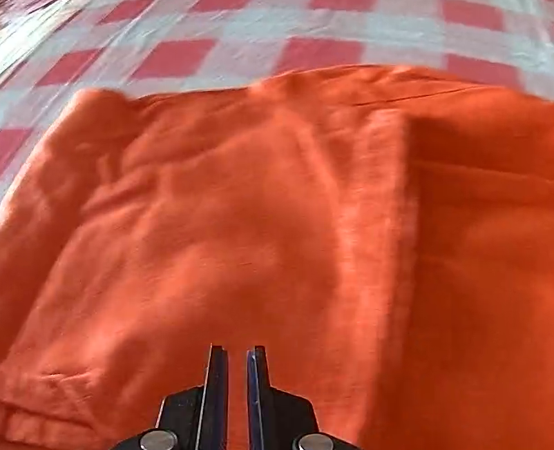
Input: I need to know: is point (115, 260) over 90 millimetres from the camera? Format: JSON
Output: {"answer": true}
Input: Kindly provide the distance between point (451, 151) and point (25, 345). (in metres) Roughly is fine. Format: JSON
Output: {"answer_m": 0.23}
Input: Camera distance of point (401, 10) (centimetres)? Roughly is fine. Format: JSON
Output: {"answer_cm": 32}
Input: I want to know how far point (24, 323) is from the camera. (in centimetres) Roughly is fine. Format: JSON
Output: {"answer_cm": 18}
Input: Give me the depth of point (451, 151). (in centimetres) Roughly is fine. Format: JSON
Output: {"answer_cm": 20}
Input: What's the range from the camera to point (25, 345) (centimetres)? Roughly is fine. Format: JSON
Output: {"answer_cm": 17}
